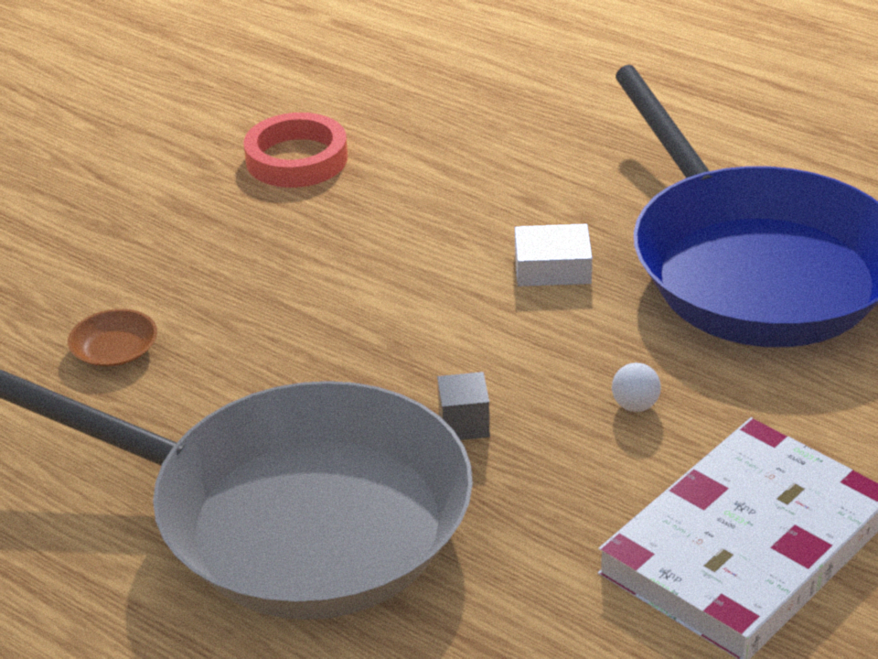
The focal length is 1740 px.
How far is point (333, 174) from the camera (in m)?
1.73
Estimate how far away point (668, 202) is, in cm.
160.7
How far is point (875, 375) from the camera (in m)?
1.46
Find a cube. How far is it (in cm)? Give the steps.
Position in the image: (465, 405)
Endpoints: (461, 374), (467, 438)
Span in the image = sqrt((467 - 461)^2 + (438 - 374)^2) = 64 px
True span ≈ 5.2 cm
Distance from the camera = focal length * true span / span in the image = 1740 * 5.2 / 64 = 141.4 cm
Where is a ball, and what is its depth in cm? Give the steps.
Position in the image: (636, 387)
Endpoints: (636, 363), (636, 411)
Span in the image = 411 - 363 = 48 px
True span ≈ 3.9 cm
Distance from the camera = focal length * true span / span in the image = 1740 * 3.9 / 48 = 141.4 cm
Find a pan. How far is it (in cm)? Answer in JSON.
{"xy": [755, 243], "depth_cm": 160.6}
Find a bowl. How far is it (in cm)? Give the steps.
Position in the image: (112, 337)
Endpoints: (69, 337), (155, 337)
Span in the image = 155 - 69 = 86 px
True span ≈ 7.5 cm
Distance from the camera = focal length * true span / span in the image = 1740 * 7.5 / 86 = 151.7 cm
